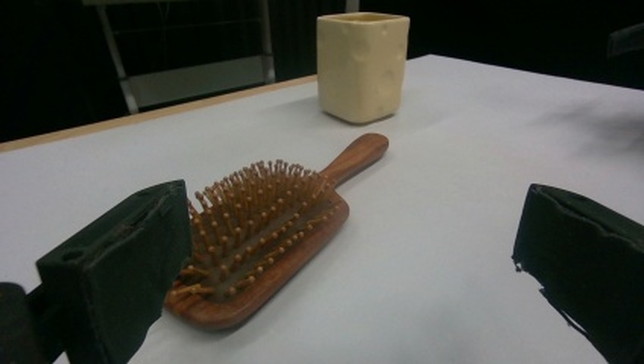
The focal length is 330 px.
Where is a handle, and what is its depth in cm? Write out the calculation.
Pixel: (365, 150)
Endpoints: (347, 147), (363, 169)
Apparent size = √((363 - 347)² + (169 - 147)²) = 27 px
Actual size ≈ 2.5 cm
Distance from the camera = focal length · actual size / apparent size = 330 · 2.5 / 27 = 30.6 cm
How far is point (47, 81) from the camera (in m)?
1.360
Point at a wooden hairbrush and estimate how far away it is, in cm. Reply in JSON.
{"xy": [274, 214], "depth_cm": 19.4}
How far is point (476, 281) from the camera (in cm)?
19.2
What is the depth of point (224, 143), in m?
0.355
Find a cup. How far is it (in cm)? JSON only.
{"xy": [360, 37], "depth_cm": 33.1}
